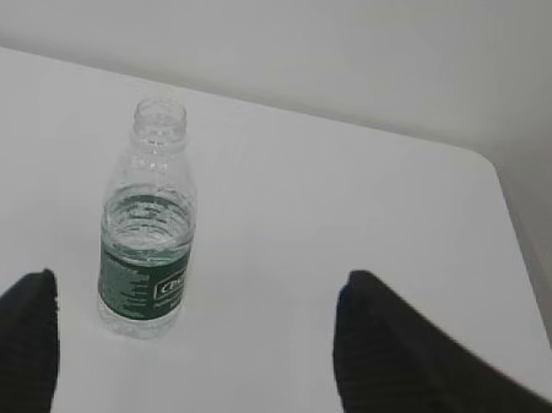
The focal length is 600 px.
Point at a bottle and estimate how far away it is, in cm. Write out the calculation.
Pixel: (150, 199)
Opposite edges: (103, 210), (194, 225)
Size in pixels = sqrt((194 - 103)^2 + (225 - 210)^2) = 92 px
Physical size: about 5.6 cm
Distance = focal length * physical size / size in pixels = 600 * 5.6 / 92 = 36.5 cm
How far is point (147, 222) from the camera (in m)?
0.358
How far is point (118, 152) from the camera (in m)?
0.562
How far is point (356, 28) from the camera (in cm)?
60.8
